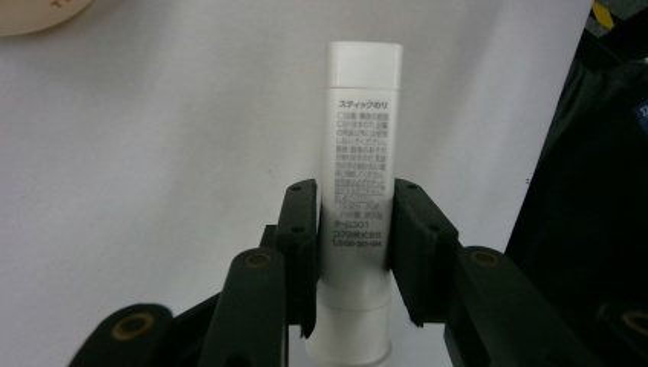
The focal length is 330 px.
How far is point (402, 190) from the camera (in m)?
0.085
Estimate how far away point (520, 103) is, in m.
0.192
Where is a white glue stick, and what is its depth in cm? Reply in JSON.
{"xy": [359, 190], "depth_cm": 7.9}
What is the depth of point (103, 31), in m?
0.144
